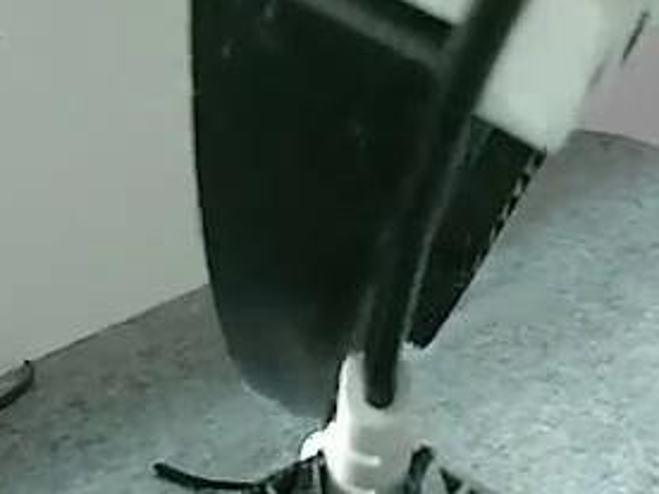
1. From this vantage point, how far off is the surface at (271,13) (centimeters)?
Maybe 8 centimeters.
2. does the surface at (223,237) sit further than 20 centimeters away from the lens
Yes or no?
no
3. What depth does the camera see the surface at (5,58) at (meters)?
It's 0.51 meters away.
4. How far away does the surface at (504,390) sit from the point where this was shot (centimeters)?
Roughly 46 centimeters from the viewpoint.
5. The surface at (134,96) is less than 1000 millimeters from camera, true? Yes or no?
yes
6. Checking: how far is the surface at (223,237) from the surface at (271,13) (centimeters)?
Roughly 3 centimeters.
